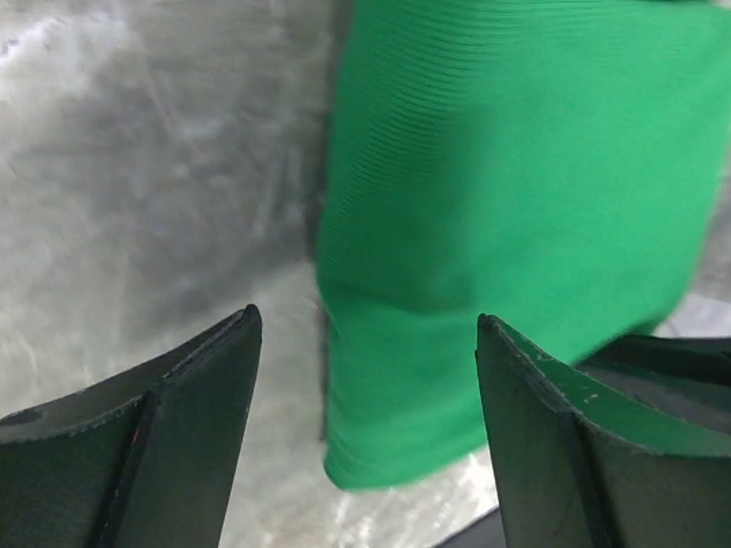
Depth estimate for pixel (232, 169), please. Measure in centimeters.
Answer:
14.1 cm
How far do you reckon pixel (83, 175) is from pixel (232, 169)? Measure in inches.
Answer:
1.4 in
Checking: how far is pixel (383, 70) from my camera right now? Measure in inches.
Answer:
4.9 in
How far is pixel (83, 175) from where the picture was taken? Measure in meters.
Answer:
0.125 m
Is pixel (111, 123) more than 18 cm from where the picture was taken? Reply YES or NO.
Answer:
NO
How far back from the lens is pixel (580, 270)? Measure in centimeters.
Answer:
19.8 cm
